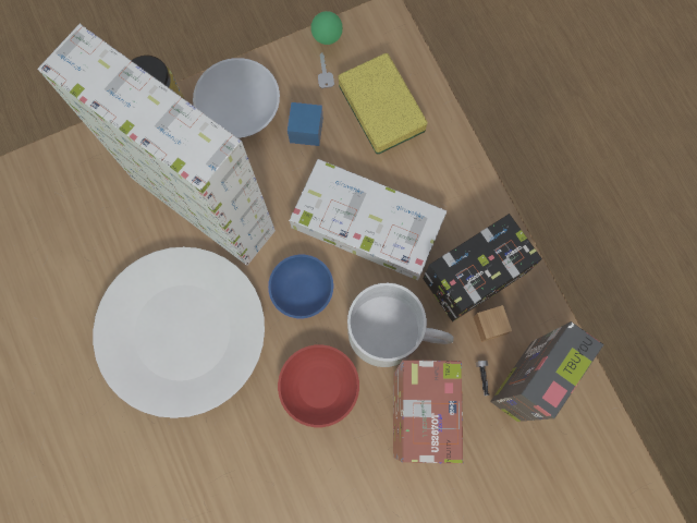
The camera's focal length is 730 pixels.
> Say how far the surface at <695, 190> is from the key near <325, 75>.
1) 72.0in
2) 44.3in
2)
> Report the point-to-point distance between the box near <547, 374> and the sponge near <382, 104>.
1) 9.5in
2) 16.3in
2)
> Please tell me the depth of the key near <325, 75> as seen from the camera.
1) 18.9in
2) 38.9in
2)
> If you measured from the camera, would the sponge near <382, 104> or the box near <547, 374> be closer?
1) the sponge
2) the box
2)
> Let me know the depth of the surface at <501, 399>.
1) 60.1in
2) 32.4in
2)
> Need depth of the surface at <171, 59> from the camera.
1) 71.3in
2) 37.3in
3) 19.5in
1)
> Can you tell how much farther the camera is from the surface at <149, 47> than from the surface at <476, 385>?
1) 18.4in
2) 36.3in
3) 71.7in
2)
> The surface at <307, 129> vs the surface at <695, 190>, which is nearer the lens?
1) the surface at <695, 190>
2) the surface at <307, 129>
2)
